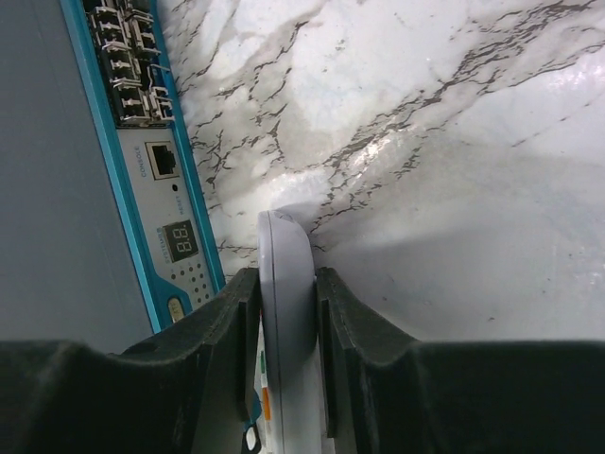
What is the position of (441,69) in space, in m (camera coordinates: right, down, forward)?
(0.043, -0.050, 0.116)

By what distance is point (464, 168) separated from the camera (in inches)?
4.69

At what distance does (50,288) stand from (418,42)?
0.20 metres

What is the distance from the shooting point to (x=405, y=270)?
13.7cm

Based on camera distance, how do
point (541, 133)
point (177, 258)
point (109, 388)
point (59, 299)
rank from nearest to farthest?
point (109, 388)
point (541, 133)
point (177, 258)
point (59, 299)

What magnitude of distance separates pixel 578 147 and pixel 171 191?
0.15 m

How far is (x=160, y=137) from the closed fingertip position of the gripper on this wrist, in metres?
0.08

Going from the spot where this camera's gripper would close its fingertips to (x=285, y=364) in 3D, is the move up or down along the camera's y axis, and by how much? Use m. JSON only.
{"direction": "down", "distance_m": 0.026}

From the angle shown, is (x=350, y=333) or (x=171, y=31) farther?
(x=171, y=31)

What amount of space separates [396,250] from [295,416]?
7.0 cm

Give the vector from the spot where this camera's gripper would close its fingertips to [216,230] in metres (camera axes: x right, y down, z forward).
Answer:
(-0.036, -0.019, 0.028)

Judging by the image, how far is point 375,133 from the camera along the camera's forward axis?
5.14 inches

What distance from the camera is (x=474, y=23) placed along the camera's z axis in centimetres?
10.9

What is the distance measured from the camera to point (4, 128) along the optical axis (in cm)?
17.0

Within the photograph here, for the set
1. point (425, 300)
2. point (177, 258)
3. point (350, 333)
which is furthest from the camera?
point (177, 258)

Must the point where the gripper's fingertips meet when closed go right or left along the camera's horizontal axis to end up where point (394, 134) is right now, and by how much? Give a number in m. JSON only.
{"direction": "right", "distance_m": 0.037}

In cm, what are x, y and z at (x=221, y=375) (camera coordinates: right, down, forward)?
(-1.6, 2.9, 7.3)

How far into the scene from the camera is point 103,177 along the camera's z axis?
5.56 inches

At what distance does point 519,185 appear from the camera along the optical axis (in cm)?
11.3

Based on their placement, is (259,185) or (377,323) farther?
(259,185)

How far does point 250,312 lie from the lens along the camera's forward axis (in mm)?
108

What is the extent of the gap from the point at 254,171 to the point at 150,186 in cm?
4.3

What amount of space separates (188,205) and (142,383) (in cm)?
13.5

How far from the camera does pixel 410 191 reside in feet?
0.42

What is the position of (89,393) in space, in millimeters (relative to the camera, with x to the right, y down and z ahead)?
(-21, 16, 35)

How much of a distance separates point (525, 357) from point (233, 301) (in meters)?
0.08

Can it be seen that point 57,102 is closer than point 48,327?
Yes
